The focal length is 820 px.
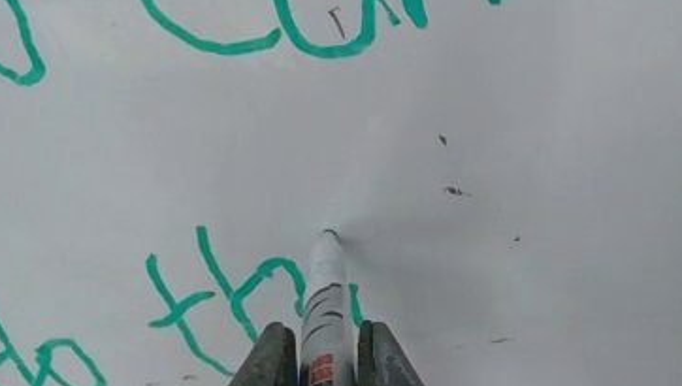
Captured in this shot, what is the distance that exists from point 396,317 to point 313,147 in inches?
2.11

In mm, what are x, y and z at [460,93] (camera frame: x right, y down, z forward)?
(27, -22, 181)

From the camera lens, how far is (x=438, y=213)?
198mm

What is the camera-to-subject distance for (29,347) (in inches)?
9.56

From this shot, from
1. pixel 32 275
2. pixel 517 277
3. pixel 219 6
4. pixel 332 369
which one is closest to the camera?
pixel 332 369

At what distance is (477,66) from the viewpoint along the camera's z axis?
6.99 inches

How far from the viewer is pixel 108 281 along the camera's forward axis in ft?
0.737

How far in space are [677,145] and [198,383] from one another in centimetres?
14.7

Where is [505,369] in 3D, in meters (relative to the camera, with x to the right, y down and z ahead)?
(0.045, 0.048, 0.219)

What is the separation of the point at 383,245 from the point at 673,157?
0.071 metres

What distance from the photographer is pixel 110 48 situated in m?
0.188

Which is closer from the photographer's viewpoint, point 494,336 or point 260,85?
point 260,85

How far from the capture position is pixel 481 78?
17.9cm

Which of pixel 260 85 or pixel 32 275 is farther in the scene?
pixel 32 275

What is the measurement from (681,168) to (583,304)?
4.3 cm

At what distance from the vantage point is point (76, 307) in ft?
0.760

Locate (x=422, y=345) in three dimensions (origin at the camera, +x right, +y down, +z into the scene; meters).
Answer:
(0.022, 0.041, 0.219)

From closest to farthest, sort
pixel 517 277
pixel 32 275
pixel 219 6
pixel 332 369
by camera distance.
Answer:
pixel 332 369
pixel 219 6
pixel 517 277
pixel 32 275

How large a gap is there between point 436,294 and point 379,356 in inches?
3.67

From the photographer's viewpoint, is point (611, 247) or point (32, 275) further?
point (32, 275)

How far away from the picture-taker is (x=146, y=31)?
0.185 metres

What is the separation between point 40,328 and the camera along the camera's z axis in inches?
9.39
